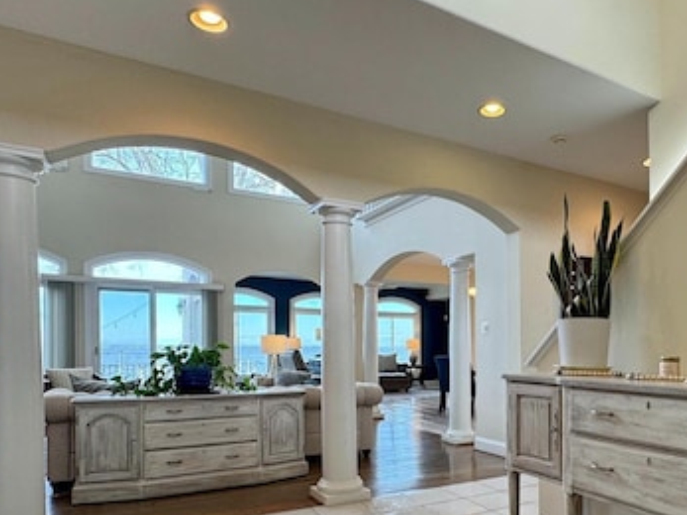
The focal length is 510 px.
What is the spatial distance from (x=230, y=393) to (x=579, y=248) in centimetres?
367

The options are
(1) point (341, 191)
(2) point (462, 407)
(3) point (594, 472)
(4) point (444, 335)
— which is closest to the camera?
(3) point (594, 472)

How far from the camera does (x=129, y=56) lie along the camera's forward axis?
11.5 ft

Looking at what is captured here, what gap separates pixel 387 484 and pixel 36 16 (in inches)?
146

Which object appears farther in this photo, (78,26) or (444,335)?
(444,335)

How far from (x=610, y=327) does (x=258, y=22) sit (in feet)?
7.77

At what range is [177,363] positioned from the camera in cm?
485

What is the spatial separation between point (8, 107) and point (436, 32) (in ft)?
7.56

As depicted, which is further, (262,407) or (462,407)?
(462,407)

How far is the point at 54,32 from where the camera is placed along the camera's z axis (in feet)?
10.9

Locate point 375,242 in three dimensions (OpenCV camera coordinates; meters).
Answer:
(0.60, -0.19, 8.56)

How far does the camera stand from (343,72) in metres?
3.34

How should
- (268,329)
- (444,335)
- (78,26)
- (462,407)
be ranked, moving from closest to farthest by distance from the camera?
(78,26), (462,407), (268,329), (444,335)

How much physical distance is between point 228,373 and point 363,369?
395 cm

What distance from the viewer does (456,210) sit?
6.20 meters

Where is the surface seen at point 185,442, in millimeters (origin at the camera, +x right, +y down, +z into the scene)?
(-1254, 1561, 4430)

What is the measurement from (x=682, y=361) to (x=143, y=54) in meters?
3.36

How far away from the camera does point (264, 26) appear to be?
2.98m

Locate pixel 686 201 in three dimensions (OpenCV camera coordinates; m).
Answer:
(1.58, -0.27, 2.13)

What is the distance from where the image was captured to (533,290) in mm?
4808

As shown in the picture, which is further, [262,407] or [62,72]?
[262,407]

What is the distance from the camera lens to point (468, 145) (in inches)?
171

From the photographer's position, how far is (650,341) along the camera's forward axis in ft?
7.22
